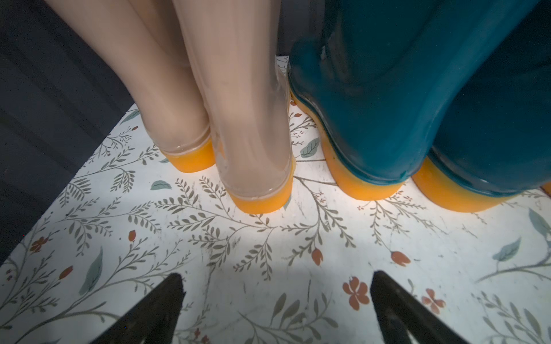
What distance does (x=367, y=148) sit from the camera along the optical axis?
0.13 metres

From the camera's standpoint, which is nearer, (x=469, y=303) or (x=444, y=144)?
(x=469, y=303)

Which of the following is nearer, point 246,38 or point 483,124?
point 246,38

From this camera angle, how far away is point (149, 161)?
21.3 centimetres

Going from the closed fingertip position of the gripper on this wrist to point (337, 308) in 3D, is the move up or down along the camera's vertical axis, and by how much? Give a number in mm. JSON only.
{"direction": "down", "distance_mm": 29}

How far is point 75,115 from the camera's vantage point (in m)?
0.27

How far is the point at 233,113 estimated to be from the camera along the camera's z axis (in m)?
0.09

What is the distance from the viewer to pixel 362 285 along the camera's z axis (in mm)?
126

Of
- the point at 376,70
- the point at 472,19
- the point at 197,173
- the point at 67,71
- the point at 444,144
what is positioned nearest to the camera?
the point at 472,19

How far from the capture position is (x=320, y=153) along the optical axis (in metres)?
0.20

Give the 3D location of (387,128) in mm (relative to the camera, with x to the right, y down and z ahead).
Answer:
(65, -23, 112)

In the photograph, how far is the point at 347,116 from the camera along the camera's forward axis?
139mm

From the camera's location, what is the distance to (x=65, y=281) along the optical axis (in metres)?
0.15

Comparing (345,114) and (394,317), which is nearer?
(394,317)

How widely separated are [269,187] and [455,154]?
5.02 inches

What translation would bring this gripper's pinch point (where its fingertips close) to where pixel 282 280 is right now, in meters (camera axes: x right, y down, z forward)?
(0.005, 0.019, 0.037)

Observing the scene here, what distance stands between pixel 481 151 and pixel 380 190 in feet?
0.20

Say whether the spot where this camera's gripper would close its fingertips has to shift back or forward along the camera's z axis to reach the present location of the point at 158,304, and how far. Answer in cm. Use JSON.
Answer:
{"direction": "back", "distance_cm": 1.9}

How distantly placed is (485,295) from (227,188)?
0.17 meters

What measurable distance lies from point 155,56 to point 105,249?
14.8 cm

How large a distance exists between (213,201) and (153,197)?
62mm

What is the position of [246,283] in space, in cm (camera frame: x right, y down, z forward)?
(-2.0, 7.3, 13.3)

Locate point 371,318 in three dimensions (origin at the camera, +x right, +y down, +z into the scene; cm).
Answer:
(5.8, 8.2, 11.6)

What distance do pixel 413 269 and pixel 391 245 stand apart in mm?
18

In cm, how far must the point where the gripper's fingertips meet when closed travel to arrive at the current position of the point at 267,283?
4.3

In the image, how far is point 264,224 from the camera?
157mm

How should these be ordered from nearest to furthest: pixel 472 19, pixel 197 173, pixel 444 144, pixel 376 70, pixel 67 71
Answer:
1. pixel 472 19
2. pixel 376 70
3. pixel 444 144
4. pixel 197 173
5. pixel 67 71
